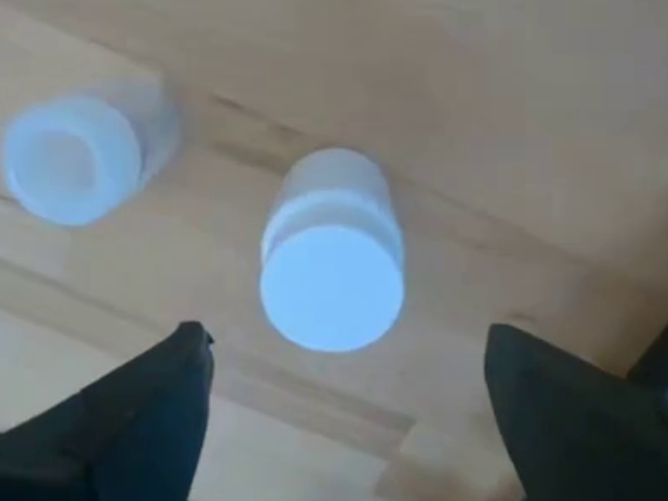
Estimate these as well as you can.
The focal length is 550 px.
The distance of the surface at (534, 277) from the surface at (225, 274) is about one hundred fourteen millimetres.
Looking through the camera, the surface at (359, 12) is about one hundred seventy millimetres away.
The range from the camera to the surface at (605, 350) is two hundred seventeen millimetres.
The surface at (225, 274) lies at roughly two hundred seven millimetres from the camera.
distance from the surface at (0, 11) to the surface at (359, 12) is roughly one hundred fourteen millimetres
